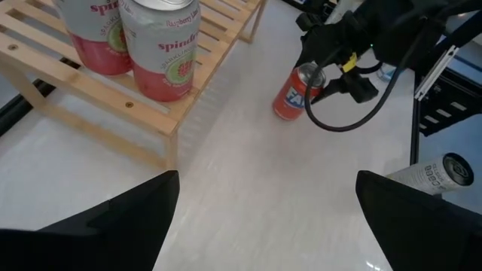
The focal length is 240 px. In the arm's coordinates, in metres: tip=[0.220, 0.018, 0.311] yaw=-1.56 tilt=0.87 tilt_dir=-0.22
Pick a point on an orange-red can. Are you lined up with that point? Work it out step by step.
Orange-red can: at (290, 102)
Going straight down, the gripper lands at: (196, 241)
Error right in the image ≈ 0.148 m
Error up in the image ≈ 0.244 m
Image right, in the arm's axes = (cos(yaw), sin(yaw)) = (cos(-1.56), sin(-1.56)) = (0.011, -1.000)
Image up, in the arm's axes = (-sin(yaw), cos(yaw)) = (1.000, 0.011)
Move = error right × image right + error up × image up = 0.148 × (0.011, -1.000) + 0.244 × (1.000, 0.011) = (0.246, -0.145) m
Goal = tip + move = (0.220, 0.018) + (0.246, -0.145) = (0.466, -0.127) m
Distance to move = √(0.246² + (-0.145)²) = 0.286 m
Lined up (within 0.02 m)? 0.286 ≥ 0.02, so no
